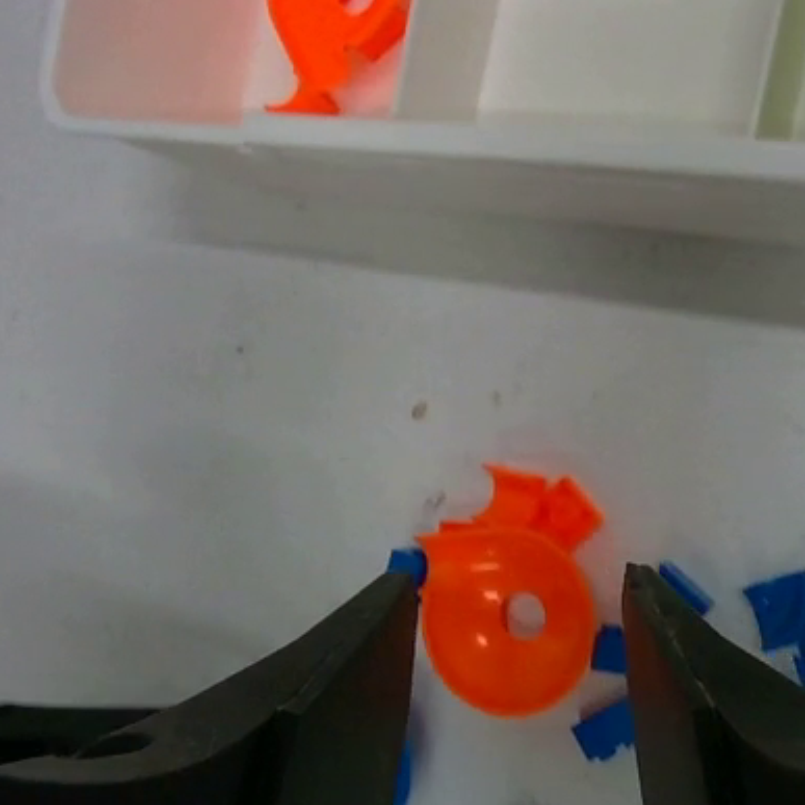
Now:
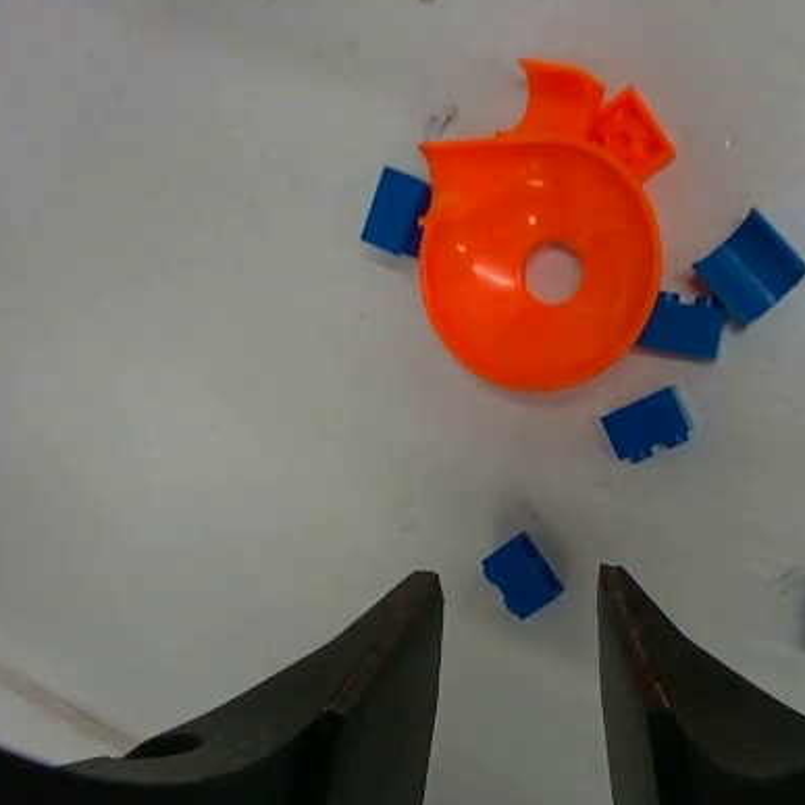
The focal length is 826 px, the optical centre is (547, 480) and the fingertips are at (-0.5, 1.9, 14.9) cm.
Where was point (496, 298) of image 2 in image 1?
[479, 645]
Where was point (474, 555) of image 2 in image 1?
out of view
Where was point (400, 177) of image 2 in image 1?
[403, 557]
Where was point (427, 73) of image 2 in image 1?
[421, 469]
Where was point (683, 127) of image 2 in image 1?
[608, 500]
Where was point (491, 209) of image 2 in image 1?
[470, 579]
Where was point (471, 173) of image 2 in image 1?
[452, 556]
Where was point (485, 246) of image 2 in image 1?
[468, 606]
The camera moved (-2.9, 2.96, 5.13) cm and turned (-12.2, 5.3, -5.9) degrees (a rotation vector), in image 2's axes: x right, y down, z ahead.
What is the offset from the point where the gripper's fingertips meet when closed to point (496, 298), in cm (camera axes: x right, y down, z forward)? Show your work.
Same point in image 1: (479, 645)
Lens distortion: small
Without the rotation = (479, 645) rotated by (12.2, -5.3, 5.9) degrees = (396, 456)
Shift in y = 456 - 298 = 158 px
Pixels from centre = 456 - 480 = -24 px
Depth = (focal length * move down - pixels from centre * move ahead) / shift = (826 * 2.96 - (-24) * 5.13) / 158 = (2444.96 - (-123.12)) / 158 = 2568.08 / 158 = 16.3 cm
Right of the camera = (x - centre x) * depth / focal length = (496 - 547) * 16.3 / 826 = -1.0 cm
Down from the camera = (y - centre y) * depth / focal length = (298 - 480) * 16.3 / 826 = -3.6 cm
Offset = (right, down, depth) - fingertips = (-1.0, -3.6, 16.3) - (-0.5, 1.9, 14.9) = (-0.5, -5.5, 1.4) cm
Between the fingers? no
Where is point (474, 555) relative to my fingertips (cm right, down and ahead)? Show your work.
Same point in image 1: out of view, so can't triangulate
Estimated depth ~ 18.6 cm
Right of the camera = (x - centre x) * depth / focal length = (474 - 547) * 18.6 / 826 = -1.6 cm
Down from the camera = (y - centre y) * depth / focal length = (555 - 480) * 18.6 / 826 = 1.7 cm
Offset = (right, down, depth) - fingertips = (-1.6, 1.7, 18.6) - (-0.5, 1.9, 14.9) = (-1.1, -0.2, 3.7) cm
Between the fingers? no
